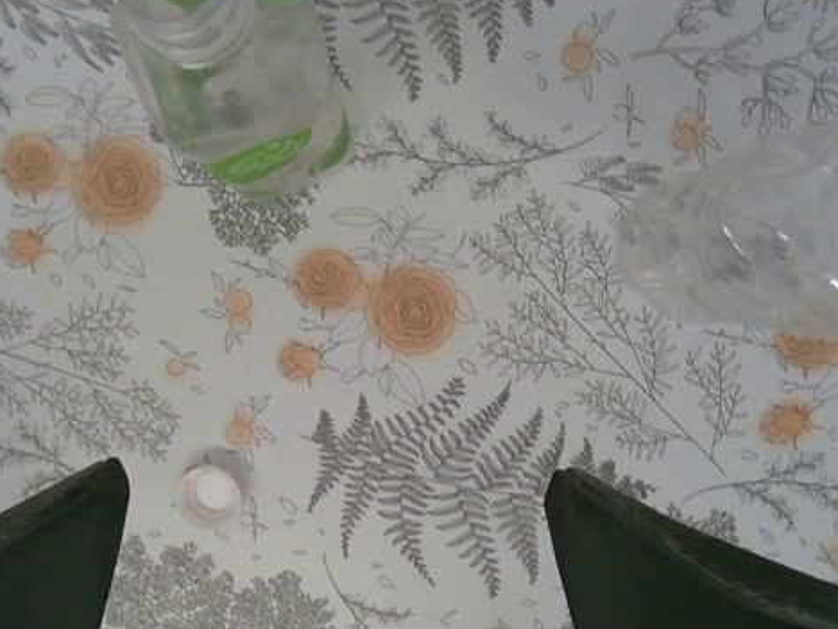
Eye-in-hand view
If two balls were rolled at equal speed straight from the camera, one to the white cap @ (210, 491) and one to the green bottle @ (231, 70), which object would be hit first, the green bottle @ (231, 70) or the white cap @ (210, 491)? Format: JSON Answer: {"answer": "the green bottle"}
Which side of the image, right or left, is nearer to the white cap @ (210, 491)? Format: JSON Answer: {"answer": "left"}
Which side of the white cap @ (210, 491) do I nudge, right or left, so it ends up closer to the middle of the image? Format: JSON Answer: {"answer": "left"}
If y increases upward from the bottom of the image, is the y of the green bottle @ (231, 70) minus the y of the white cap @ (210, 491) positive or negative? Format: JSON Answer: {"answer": "positive"}
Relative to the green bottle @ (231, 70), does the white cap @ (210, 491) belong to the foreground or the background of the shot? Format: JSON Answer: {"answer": "the background"}
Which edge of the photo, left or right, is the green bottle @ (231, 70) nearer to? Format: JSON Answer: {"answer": "left"}
